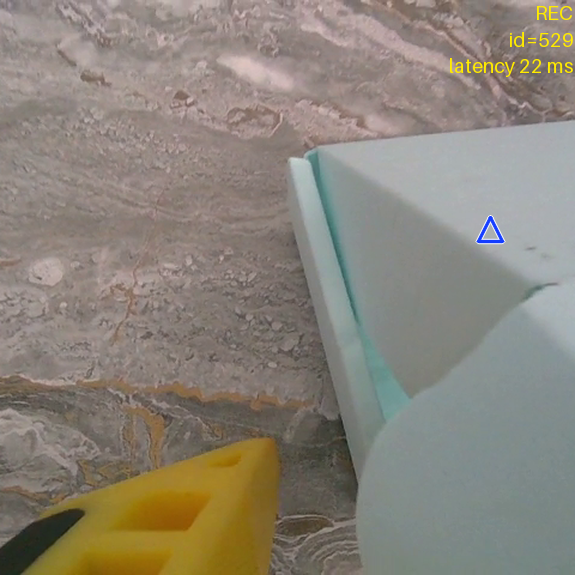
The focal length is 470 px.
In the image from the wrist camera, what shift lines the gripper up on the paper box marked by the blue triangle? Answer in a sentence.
Adjust 2.0 cm right and 4.9 cm up.
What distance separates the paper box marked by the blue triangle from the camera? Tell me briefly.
About 7.1 cm from the camera.
